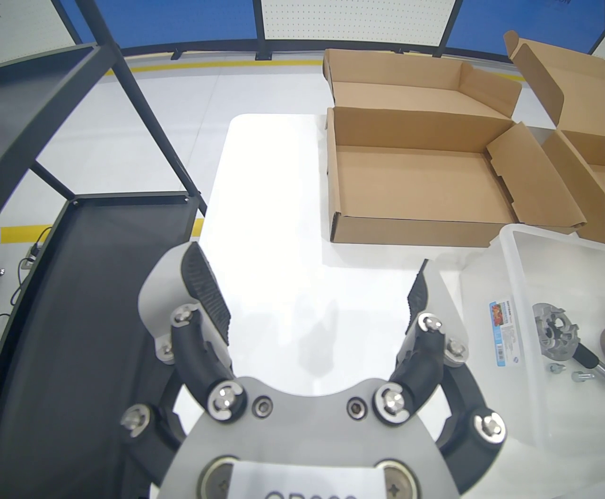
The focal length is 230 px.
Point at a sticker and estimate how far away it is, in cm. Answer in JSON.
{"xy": [507, 340], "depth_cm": 19.8}
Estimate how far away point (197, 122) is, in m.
1.304
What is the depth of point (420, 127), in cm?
37.3
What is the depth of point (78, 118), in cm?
142.7
